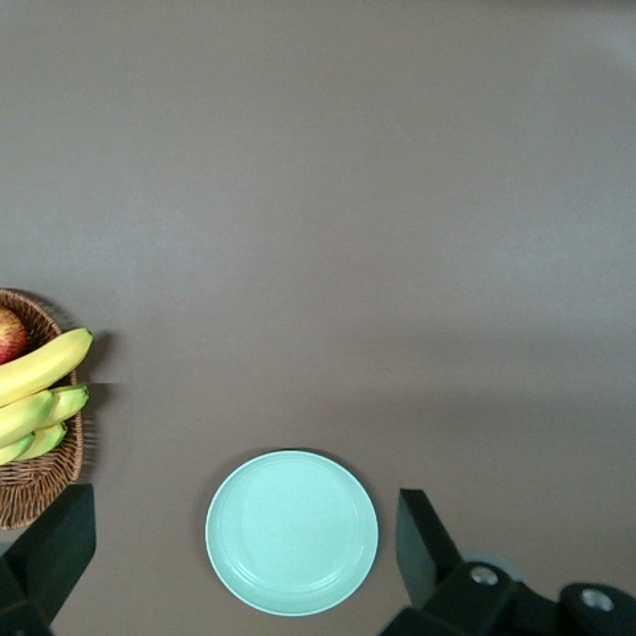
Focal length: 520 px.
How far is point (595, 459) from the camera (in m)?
0.60
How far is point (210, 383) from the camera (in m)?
0.60
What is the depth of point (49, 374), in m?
0.53
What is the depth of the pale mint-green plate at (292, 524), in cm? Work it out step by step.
Actual size ≈ 20.0 cm
Opposite edges: (206, 533), (378, 533)
Size in pixels = 378 − 206 = 172 px
Distance from the camera = focal length × actual size ÷ size in pixels = 520 × 20.0 ÷ 172 = 60.5 cm
